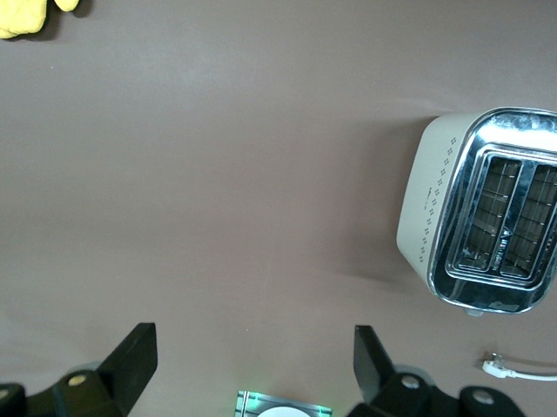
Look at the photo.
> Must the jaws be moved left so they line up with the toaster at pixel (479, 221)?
no
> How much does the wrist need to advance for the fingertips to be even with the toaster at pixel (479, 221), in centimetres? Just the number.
26.5
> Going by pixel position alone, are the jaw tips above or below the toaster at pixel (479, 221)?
below
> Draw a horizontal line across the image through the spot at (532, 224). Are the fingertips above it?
no
